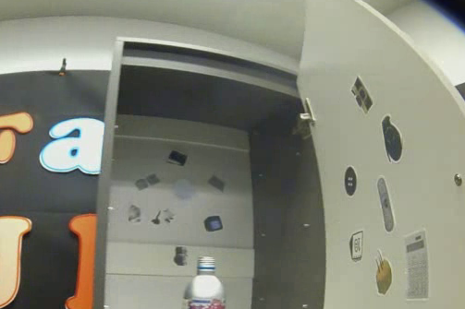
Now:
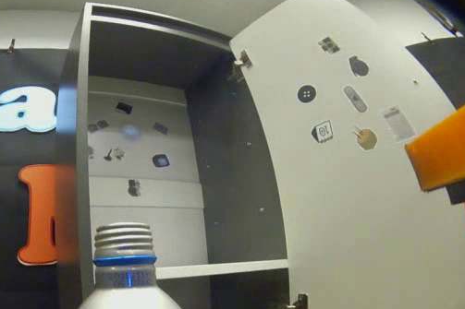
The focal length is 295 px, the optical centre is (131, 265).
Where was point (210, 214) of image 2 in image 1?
[257, 288]
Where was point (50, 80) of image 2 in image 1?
[106, 111]
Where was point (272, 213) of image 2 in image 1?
out of view
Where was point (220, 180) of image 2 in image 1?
[272, 253]
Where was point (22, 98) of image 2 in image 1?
[75, 132]
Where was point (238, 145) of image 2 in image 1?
[296, 220]
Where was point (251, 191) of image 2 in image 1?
[299, 279]
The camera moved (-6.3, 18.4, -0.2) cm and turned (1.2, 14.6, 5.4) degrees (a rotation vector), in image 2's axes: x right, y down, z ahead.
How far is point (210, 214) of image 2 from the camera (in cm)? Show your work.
In image 1: (257, 288)
Lens distortion: too large to triangulate
Depth by eye ≈ 67.9 cm
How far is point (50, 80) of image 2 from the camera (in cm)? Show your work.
In image 1: (106, 111)
Lens distortion: too large to triangulate
Depth by eye ≈ 77.2 cm
